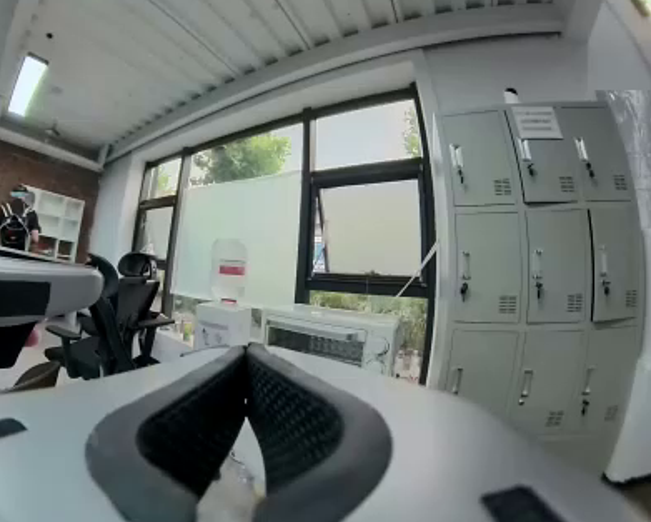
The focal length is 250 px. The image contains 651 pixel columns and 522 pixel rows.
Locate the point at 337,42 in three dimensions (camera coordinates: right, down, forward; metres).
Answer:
(0.196, -1.642, 1.553)

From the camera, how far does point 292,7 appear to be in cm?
123.4

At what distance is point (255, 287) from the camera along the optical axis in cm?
219.3

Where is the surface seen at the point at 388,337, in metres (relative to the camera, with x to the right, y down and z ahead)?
(0.171, 0.203, 0.691)

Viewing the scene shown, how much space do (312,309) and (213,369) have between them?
0.838m

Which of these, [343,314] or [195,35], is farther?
[195,35]

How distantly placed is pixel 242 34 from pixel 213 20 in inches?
9.74

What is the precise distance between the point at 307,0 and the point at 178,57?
1.171 m

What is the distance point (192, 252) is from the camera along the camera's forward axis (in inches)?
96.41

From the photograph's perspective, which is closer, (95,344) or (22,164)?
(95,344)

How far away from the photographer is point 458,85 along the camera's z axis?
1.389 meters

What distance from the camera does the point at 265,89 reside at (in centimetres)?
182.9

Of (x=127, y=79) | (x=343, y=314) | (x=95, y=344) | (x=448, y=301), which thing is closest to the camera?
(x=343, y=314)

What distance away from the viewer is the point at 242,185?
2.284m

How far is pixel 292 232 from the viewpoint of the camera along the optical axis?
208.3 centimetres

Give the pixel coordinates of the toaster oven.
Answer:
(328,337)

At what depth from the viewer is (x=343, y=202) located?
2008 mm

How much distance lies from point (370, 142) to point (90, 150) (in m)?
4.133
